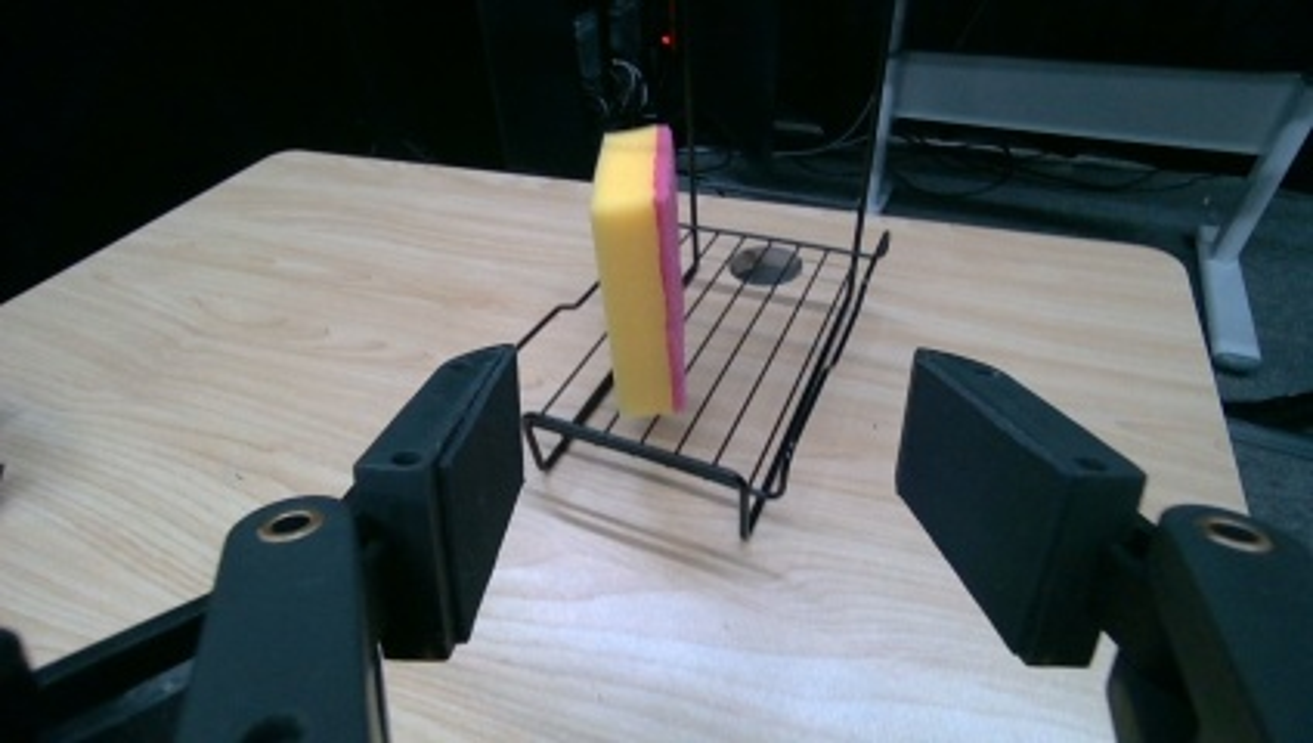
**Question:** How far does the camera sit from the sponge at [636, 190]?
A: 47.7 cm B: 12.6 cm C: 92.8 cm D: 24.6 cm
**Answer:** D

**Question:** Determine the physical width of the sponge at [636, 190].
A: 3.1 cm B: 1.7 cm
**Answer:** A

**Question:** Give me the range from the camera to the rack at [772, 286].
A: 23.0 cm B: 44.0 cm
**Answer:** B

